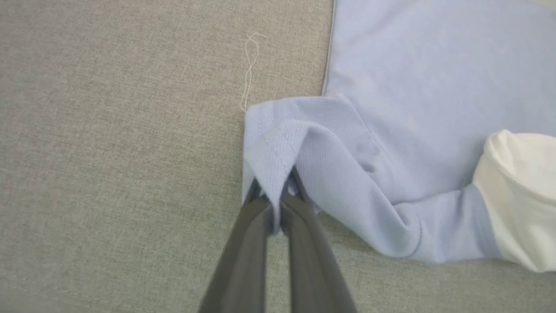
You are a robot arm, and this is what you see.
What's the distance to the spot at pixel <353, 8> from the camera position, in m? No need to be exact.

0.22

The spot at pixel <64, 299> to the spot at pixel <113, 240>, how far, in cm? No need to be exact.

4

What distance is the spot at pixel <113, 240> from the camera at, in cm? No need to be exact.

13

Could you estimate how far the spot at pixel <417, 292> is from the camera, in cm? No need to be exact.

16

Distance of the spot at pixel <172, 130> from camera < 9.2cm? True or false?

false

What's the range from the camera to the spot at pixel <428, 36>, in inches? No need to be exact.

9

